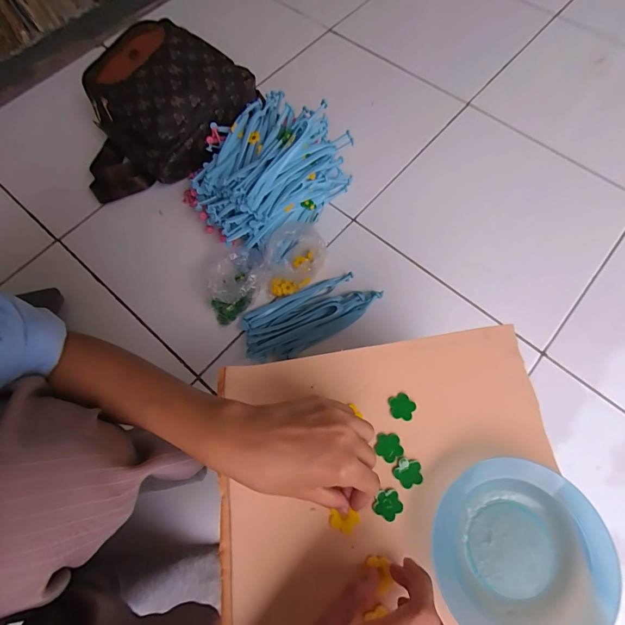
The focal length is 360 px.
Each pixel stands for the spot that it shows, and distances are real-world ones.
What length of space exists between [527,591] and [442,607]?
0.07 metres

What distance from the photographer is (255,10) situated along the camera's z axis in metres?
0.95

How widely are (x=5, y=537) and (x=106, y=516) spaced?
0.162ft

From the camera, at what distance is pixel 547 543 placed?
0.28 meters

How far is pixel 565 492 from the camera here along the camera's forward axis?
0.28 m

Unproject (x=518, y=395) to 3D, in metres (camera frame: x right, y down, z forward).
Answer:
(0.185, 0.074, 0.326)

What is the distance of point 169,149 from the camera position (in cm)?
63.1

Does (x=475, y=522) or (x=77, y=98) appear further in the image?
(x=77, y=98)

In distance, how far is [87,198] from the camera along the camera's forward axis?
71.3cm

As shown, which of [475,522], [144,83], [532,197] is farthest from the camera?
[532,197]

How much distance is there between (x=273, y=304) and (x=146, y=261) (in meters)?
0.34

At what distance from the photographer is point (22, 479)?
19.3cm

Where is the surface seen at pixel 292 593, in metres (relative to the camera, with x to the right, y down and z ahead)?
(-0.016, 0.216, 0.280)

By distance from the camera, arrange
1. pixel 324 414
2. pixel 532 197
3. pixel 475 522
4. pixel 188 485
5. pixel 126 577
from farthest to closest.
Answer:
pixel 532 197, pixel 188 485, pixel 126 577, pixel 475 522, pixel 324 414

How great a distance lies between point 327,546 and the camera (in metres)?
0.29

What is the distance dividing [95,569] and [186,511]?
0.393 ft

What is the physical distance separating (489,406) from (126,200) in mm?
696

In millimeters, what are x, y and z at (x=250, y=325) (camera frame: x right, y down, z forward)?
(-102, 21, 602)

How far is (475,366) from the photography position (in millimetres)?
336

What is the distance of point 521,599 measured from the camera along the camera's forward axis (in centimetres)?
27.3

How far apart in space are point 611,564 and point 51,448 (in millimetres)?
388

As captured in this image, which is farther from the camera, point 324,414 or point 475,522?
point 475,522
